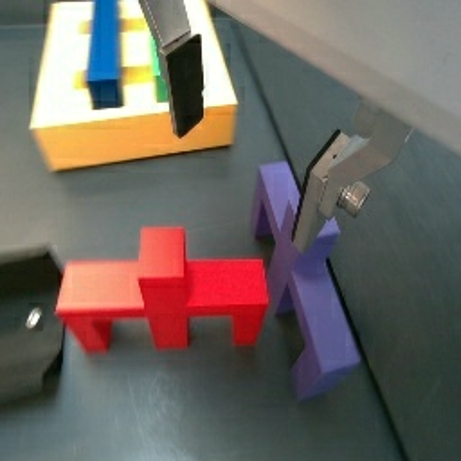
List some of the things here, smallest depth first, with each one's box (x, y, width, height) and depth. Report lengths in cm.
- red plastic block: [56, 227, 212, 126], 19.1 cm
- purple plastic block: [252, 162, 108, 238], 22.6 cm
- black plastic part: [0, 247, 63, 156], 25.7 cm
- blue block: [86, 0, 36, 110], 30.6 cm
- yellow wooden box: [31, 0, 207, 171], 31.8 cm
- green block: [151, 38, 16, 65], 32.8 cm

